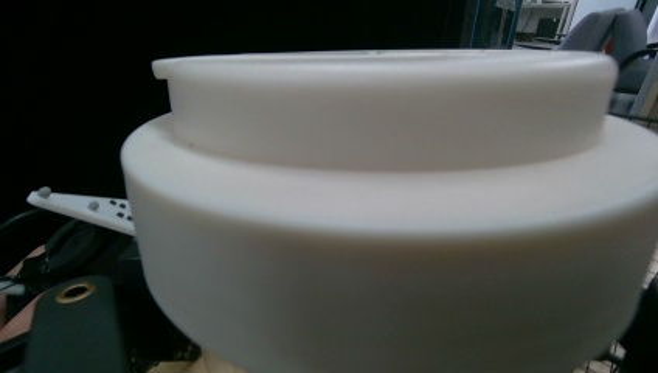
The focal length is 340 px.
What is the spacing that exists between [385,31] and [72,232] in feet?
4.615

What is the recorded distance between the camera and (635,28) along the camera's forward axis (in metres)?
2.731

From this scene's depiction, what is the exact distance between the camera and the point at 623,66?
2827mm

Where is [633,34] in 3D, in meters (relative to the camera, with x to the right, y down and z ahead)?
(2.501, -1.243, 2.738)

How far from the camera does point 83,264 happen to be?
0.208 m

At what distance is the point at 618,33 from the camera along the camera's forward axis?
281.5 cm

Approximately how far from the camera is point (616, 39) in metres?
2.842

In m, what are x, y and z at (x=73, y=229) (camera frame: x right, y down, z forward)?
(-0.162, 0.027, 0.213)

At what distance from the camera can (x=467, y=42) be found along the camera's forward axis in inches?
53.14

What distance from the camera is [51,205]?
189mm

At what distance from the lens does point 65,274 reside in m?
0.206

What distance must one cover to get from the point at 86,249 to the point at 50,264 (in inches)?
0.88
